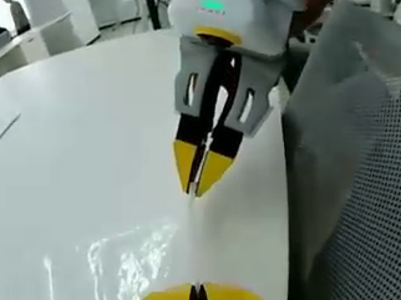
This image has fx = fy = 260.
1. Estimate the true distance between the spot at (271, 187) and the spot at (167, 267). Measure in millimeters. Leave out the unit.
126
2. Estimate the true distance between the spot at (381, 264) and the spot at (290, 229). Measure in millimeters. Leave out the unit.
107
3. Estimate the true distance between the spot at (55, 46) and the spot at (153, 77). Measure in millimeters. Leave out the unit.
4394
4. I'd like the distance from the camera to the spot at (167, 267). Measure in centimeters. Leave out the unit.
21.1
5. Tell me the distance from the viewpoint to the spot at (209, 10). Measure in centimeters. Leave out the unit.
12.5
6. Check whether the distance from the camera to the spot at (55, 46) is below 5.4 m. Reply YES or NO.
YES
